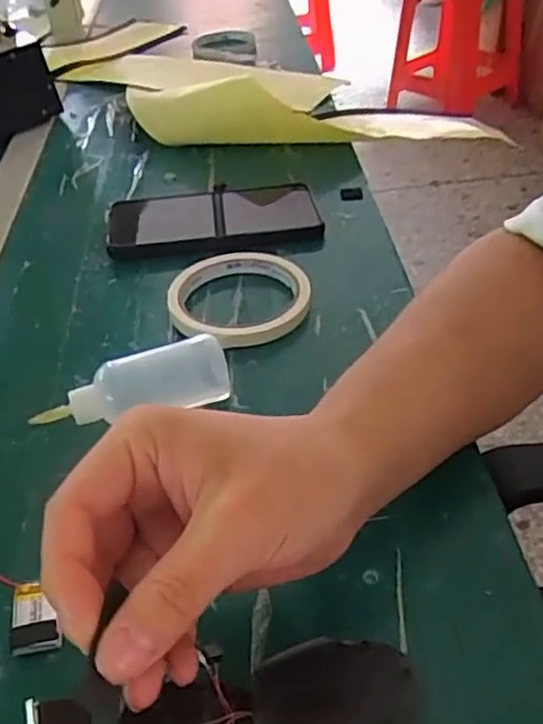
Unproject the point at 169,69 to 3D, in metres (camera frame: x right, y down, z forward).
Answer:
(-0.130, -0.368, 0.888)

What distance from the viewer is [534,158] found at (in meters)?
2.449

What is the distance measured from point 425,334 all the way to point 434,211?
2.053 metres

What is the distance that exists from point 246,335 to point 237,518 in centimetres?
23.4

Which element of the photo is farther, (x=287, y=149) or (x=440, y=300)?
(x=287, y=149)

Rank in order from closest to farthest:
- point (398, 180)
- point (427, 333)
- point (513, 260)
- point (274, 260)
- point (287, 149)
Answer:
point (427, 333) < point (513, 260) < point (274, 260) < point (287, 149) < point (398, 180)

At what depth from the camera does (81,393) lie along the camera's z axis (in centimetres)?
37.0

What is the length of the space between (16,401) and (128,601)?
0.240m

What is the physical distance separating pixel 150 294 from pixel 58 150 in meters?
0.301

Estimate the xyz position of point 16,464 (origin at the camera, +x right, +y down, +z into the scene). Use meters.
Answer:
(-0.137, 0.056, 0.361)

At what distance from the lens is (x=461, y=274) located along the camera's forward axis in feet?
1.212

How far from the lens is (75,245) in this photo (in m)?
0.547

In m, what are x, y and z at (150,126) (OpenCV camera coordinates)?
(-0.119, -0.229, 0.683)

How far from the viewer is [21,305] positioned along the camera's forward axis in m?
0.484

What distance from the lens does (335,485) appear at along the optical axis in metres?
0.227

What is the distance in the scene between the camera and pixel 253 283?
0.500 metres

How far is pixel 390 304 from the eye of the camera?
460mm

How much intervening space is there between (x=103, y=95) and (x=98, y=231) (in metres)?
0.350

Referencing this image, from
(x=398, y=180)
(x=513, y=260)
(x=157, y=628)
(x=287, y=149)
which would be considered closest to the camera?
(x=157, y=628)

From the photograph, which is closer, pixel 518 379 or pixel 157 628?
pixel 157 628

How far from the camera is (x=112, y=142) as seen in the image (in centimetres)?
70.9

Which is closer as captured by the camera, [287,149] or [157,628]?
[157,628]

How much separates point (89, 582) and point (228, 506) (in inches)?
1.86
